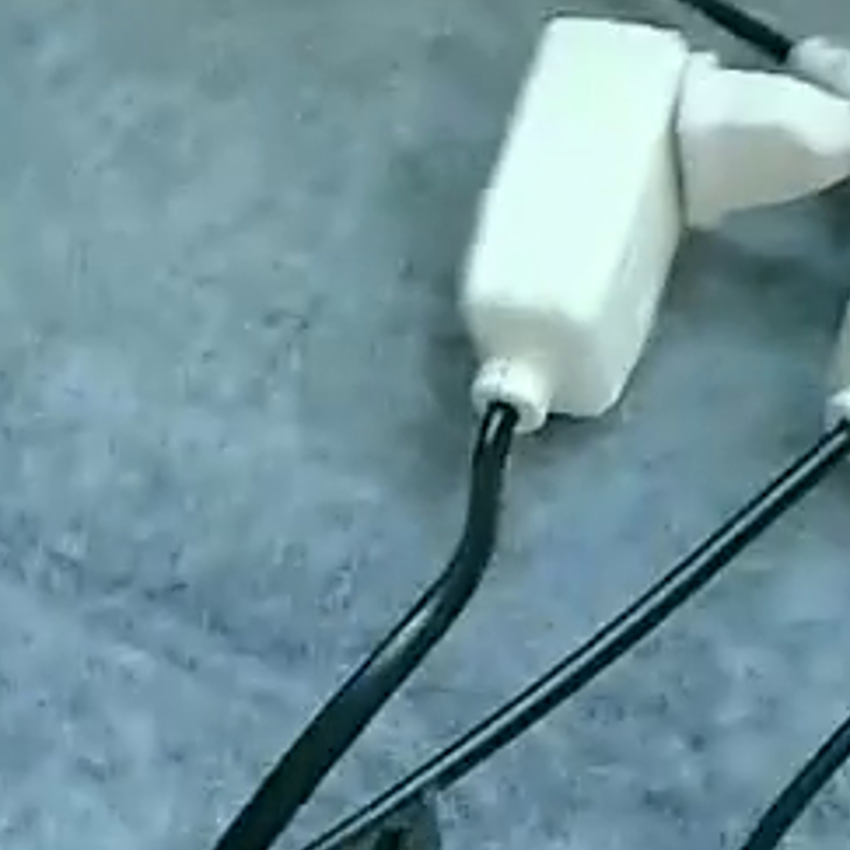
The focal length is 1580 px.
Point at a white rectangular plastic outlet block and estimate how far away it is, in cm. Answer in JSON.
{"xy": [582, 225], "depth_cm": 20.7}
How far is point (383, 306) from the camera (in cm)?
23.3
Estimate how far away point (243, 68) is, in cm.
24.8
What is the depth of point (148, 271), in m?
0.232
